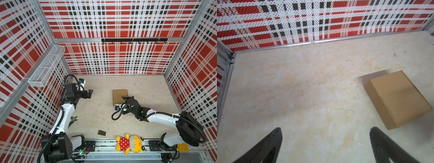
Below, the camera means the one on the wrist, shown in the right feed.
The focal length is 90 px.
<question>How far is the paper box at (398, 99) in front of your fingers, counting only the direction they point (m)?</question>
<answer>Measured along the approach axis, the fingertips are short of the paper box at (398, 99) by 0.179 m.</answer>
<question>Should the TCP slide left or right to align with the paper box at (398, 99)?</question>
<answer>Relative to the gripper, the paper box at (398, 99) is on the right.</answer>
